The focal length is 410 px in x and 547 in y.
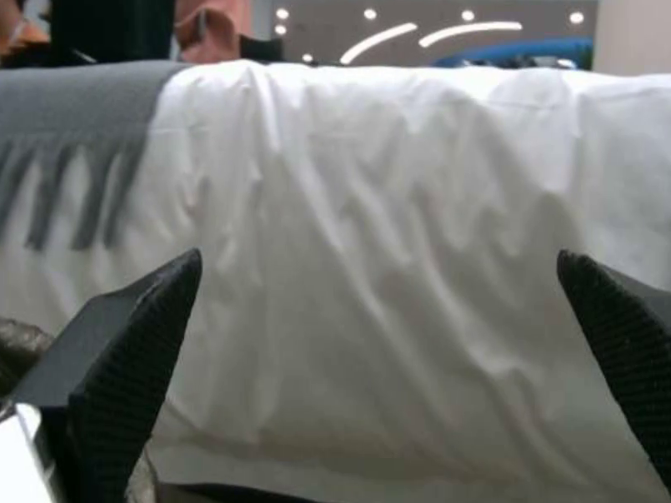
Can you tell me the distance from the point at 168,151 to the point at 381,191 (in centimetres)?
21.1

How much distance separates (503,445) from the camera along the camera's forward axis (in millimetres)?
325

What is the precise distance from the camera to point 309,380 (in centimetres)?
35.5

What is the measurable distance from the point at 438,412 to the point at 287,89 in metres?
0.254

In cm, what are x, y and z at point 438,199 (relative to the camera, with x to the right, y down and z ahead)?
(8.4, -3.2, 33.0)

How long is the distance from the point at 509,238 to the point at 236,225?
23.4cm

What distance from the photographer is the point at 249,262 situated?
36.6 centimetres

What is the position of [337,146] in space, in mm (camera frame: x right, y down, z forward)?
(2, -68, 355)

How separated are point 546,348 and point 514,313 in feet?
0.102

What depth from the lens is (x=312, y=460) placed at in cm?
36.9

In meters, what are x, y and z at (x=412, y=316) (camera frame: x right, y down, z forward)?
(0.063, 0.039, 0.330)

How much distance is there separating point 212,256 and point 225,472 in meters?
0.159

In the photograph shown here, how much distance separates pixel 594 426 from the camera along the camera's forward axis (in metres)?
0.301

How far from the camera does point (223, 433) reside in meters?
0.386

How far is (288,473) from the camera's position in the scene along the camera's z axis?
0.378 metres

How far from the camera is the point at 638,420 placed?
0.294 feet

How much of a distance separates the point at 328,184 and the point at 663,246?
0.255 meters

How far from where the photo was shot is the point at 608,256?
294 millimetres
